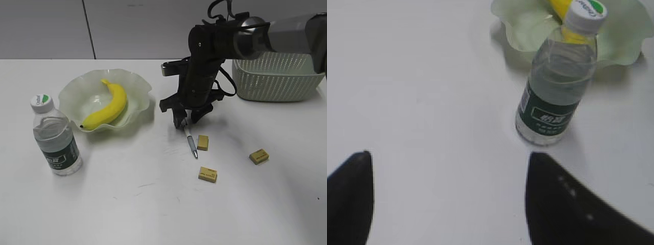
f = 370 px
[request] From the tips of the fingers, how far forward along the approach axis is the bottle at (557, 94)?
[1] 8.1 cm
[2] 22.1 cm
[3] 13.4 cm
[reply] [2] 22.1 cm
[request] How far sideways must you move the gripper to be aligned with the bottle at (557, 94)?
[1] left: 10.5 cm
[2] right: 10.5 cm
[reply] [2] right: 10.5 cm
